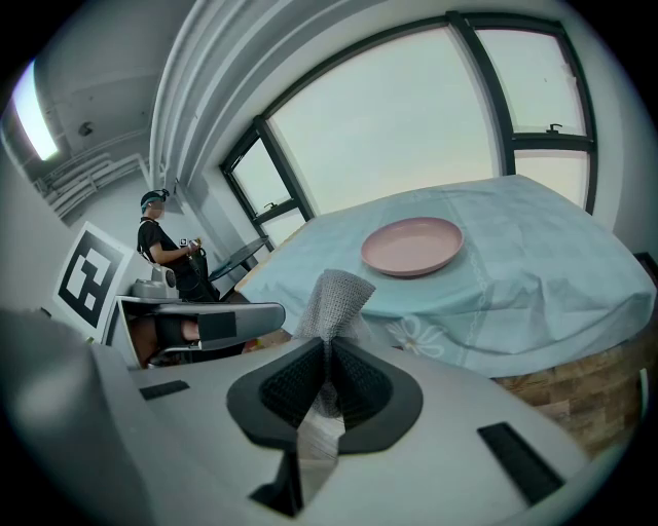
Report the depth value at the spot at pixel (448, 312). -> The spot at pixel (448, 312) sits about 21.5 cm away.
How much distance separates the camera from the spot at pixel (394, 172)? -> Estimated at 98.2 cm.
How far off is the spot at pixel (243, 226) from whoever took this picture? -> Roughly 185.4 cm.
